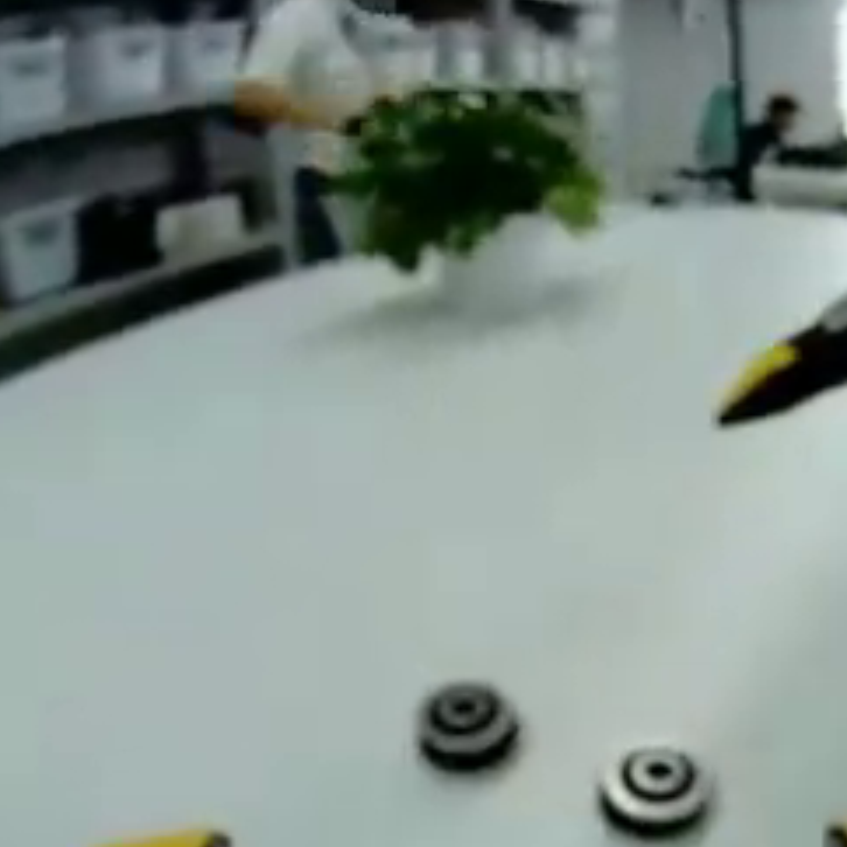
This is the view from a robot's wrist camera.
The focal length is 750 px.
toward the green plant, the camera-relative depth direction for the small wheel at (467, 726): farther
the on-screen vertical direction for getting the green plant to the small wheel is down
